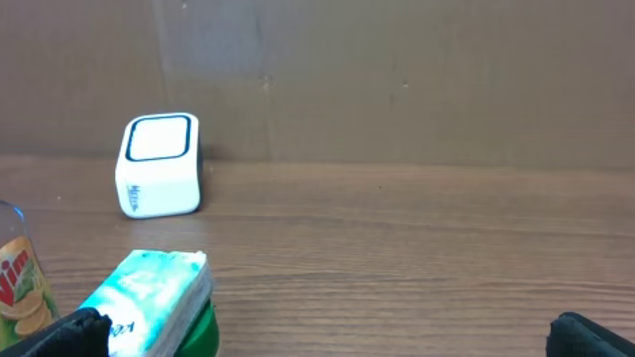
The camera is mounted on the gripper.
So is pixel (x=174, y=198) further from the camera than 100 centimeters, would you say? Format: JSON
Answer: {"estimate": false}
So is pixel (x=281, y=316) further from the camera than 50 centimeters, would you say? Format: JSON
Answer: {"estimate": false}
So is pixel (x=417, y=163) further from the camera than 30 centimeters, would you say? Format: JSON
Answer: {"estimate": true}
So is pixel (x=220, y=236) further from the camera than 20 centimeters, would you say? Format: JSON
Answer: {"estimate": true}
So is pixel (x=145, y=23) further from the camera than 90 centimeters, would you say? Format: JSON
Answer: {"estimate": false}
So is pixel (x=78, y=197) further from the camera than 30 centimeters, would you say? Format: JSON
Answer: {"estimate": true}
